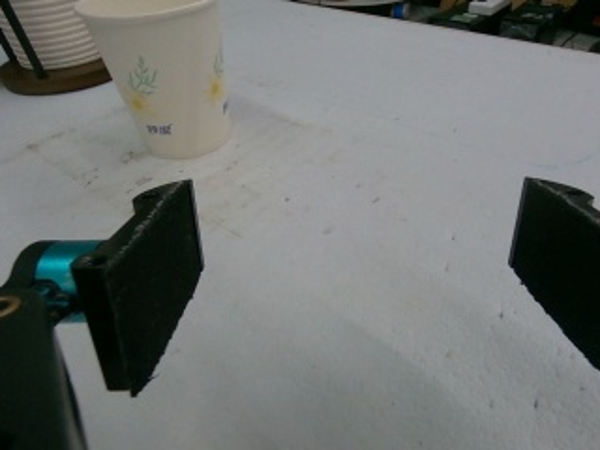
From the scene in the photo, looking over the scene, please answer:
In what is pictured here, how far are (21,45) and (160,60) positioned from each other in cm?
20.9

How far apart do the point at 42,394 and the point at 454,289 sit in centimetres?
13.8

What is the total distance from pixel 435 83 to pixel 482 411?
0.810ft

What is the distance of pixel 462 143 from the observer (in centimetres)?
23.3

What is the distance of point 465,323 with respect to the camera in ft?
0.467

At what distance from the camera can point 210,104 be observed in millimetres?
228

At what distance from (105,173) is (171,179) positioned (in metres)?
0.041

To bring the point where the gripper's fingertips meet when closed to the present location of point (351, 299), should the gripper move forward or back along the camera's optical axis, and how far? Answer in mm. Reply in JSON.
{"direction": "forward", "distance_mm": 43}

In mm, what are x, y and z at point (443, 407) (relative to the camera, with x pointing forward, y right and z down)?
(121, 44, 55)

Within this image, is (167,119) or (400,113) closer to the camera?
(167,119)

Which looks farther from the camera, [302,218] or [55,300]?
[302,218]

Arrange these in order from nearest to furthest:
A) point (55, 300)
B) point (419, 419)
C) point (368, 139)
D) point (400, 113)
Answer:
point (55, 300) < point (419, 419) < point (368, 139) < point (400, 113)

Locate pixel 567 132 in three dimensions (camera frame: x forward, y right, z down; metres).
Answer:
(0.234, 0.160, -0.056)

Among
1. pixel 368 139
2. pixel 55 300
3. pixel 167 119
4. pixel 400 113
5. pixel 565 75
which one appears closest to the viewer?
pixel 55 300

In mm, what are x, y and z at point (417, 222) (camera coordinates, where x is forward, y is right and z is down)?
(185, 54, -1)

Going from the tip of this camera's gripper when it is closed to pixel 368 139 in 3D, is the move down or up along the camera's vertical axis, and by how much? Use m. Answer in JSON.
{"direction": "up", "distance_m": 0.058}

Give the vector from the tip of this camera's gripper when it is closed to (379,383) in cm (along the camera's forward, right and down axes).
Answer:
(1.7, 1.0, 4.4)

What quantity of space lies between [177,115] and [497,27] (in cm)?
158.6

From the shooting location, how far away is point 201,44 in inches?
8.07

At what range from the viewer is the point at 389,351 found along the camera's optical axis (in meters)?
0.137

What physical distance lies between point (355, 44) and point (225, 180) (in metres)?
0.233

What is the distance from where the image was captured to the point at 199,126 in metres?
0.231

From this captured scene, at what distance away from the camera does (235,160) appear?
0.237m

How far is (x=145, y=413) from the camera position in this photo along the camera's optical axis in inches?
5.07

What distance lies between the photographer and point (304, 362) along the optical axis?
0.448ft

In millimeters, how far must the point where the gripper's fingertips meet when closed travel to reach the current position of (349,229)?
74

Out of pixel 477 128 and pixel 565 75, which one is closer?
pixel 477 128
